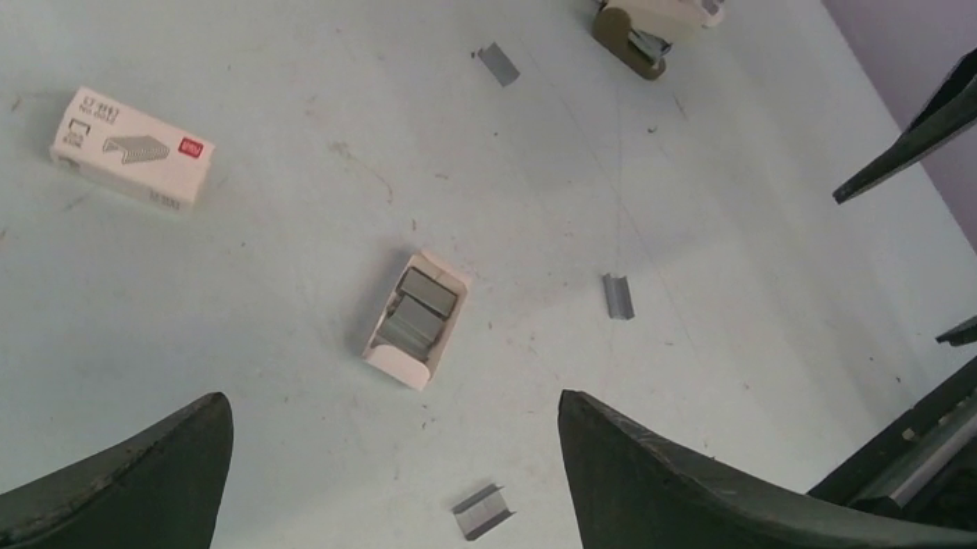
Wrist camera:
gripper advance to level with the box near (121, 146): 122 mm
the box near (121, 146) side-to-side offset: 106 mm to the left
